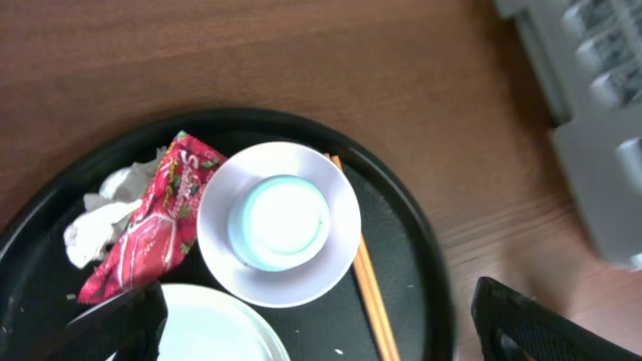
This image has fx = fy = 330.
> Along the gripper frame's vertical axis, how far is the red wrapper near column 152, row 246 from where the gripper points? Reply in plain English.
It's 0.08 m down.
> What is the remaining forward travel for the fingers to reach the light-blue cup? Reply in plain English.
Approximately 0.10 m.
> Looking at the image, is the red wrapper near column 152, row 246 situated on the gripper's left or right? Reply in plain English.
Confirmed: left.
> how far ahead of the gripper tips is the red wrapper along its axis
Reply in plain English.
Around 0.13 m forward.
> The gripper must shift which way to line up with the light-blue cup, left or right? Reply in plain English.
Pretty sure it's left.
